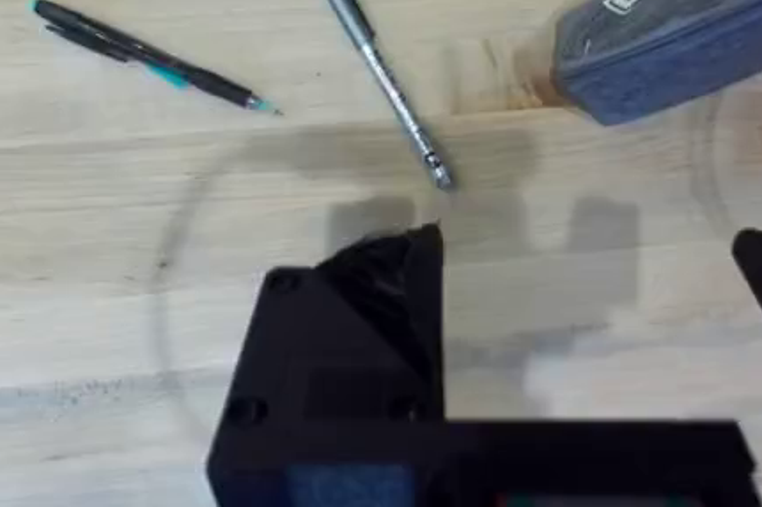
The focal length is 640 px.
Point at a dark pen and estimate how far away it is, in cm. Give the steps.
Location: (149, 52)
Endpoints: (31, 9), (278, 112)
Size in the image = √((278 - 31)² + (112 - 9)²) = 268 px
Actual size ≈ 14.7 cm
Depth = focal length × actual size / size in the image = 640 × 14.7 / 268 = 35.1 cm
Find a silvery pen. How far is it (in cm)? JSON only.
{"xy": [388, 80], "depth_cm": 38.6}
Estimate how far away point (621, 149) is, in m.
0.407
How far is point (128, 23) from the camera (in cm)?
37.7
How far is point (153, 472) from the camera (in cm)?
38.0
